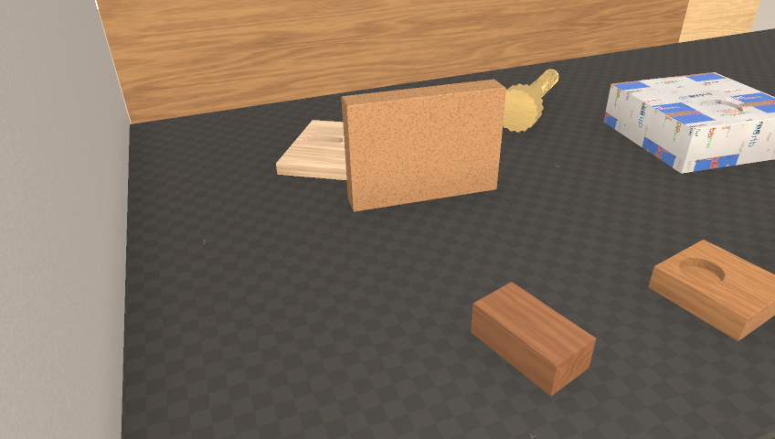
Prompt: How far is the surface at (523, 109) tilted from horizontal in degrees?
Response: 90

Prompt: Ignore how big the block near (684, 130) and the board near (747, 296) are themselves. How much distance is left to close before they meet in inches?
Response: 5.6

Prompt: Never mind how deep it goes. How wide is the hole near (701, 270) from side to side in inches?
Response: 1.1

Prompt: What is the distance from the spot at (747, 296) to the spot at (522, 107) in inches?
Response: 12.1

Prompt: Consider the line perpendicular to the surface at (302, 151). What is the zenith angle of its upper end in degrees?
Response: 0

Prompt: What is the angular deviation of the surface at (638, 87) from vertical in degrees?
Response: 90

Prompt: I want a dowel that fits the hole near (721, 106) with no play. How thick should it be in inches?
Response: 1.5

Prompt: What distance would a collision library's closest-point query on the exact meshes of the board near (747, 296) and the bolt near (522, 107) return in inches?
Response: 9.3

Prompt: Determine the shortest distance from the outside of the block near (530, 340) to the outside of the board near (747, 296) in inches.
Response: 3.6

